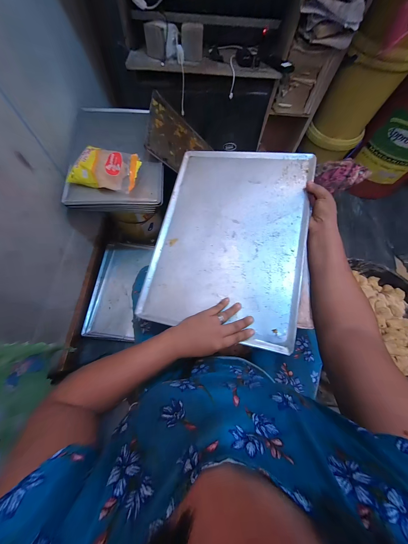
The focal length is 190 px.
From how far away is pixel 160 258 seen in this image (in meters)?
0.442

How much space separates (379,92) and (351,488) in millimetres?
1334

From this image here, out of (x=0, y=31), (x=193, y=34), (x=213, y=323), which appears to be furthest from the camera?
(x=193, y=34)

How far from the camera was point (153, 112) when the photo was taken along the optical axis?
0.708 metres

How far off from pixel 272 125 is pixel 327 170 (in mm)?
915

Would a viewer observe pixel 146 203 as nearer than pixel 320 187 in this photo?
No

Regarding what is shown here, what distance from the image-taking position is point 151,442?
0.207 meters

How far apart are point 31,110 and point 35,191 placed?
22.1 centimetres

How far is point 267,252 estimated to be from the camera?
1.349ft

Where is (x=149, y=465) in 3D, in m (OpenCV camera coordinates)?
(-0.053, 0.190, 0.184)

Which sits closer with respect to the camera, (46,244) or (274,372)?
(274,372)

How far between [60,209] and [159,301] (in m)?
0.567

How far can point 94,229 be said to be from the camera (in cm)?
85.8

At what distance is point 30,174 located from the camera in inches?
21.65

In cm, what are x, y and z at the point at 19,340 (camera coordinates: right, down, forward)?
(-54.3, 20.0, 55.1)

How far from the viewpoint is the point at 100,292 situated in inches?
34.64

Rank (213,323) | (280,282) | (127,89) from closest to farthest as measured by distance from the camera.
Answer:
(213,323) → (280,282) → (127,89)

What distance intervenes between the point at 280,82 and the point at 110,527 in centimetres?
126.8

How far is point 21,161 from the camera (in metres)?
0.517

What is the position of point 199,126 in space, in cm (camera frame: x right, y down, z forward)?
(-2.1, -69.7, 90.0)

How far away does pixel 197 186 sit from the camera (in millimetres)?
477

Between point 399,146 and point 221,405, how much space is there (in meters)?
1.381
